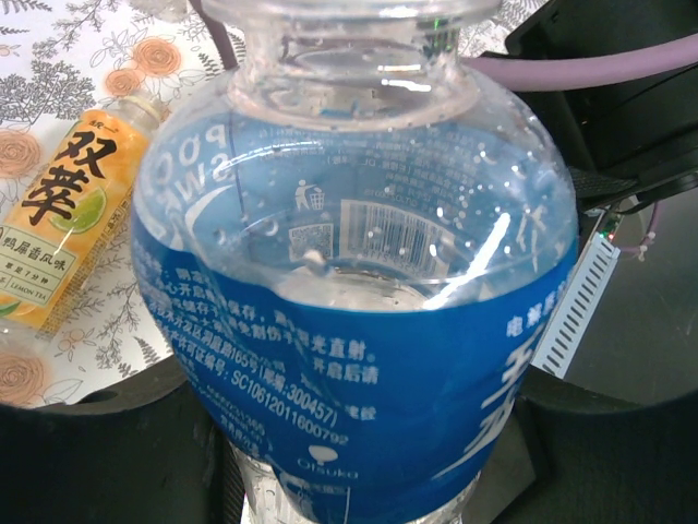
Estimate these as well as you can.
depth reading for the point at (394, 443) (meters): 0.06
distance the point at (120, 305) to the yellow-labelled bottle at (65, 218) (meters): 0.08
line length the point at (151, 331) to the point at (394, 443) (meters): 0.32
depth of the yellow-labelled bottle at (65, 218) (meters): 0.28
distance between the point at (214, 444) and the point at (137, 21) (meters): 0.43
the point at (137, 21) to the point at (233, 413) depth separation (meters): 0.32
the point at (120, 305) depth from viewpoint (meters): 0.33
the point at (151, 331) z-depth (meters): 0.33
